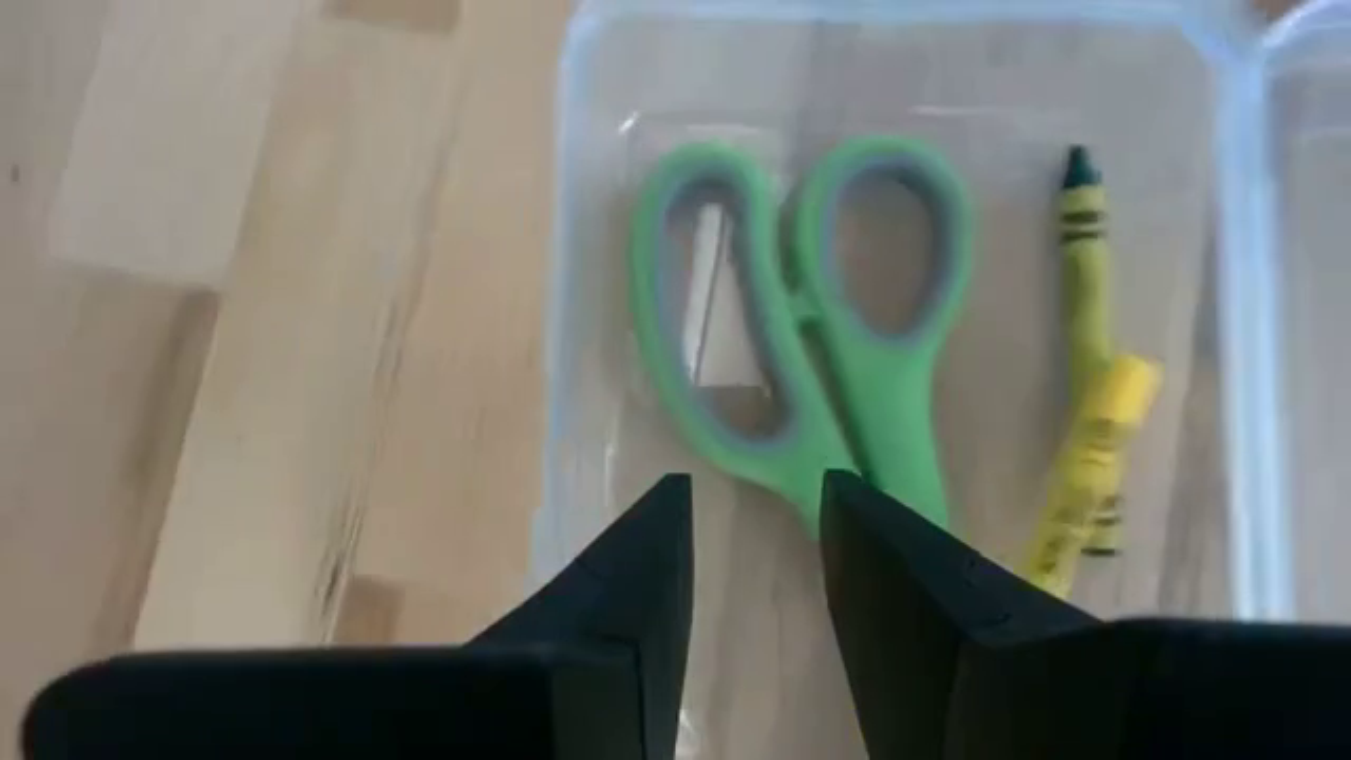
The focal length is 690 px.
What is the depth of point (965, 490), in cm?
14.5
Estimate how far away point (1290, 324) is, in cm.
14.7
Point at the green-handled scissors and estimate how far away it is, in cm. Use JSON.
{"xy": [879, 362], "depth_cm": 14.3}
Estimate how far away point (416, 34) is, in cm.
15.1
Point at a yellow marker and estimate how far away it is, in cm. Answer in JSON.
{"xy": [1119, 397], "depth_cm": 14.1}
